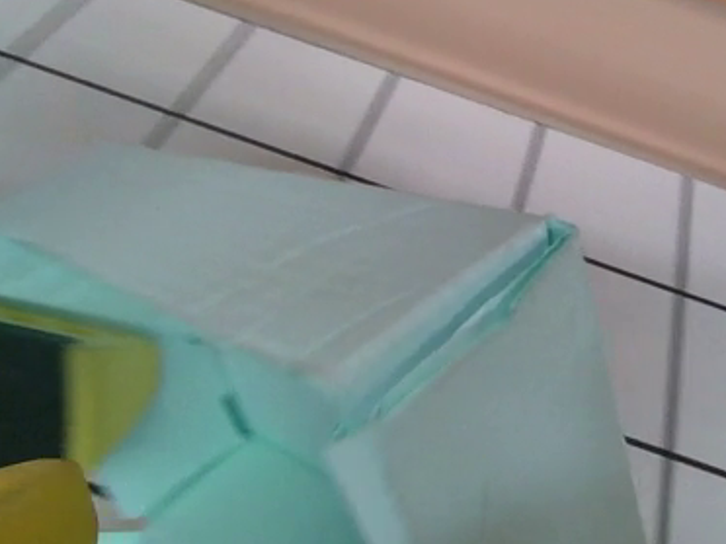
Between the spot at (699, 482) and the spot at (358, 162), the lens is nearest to the spot at (699, 482).
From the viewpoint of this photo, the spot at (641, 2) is 43.3 centimeters away.
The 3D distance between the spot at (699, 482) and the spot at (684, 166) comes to 21.5 centimeters.
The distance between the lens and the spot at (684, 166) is 47.6 centimeters.
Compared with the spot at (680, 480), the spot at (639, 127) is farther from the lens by 14.3 centimeters.
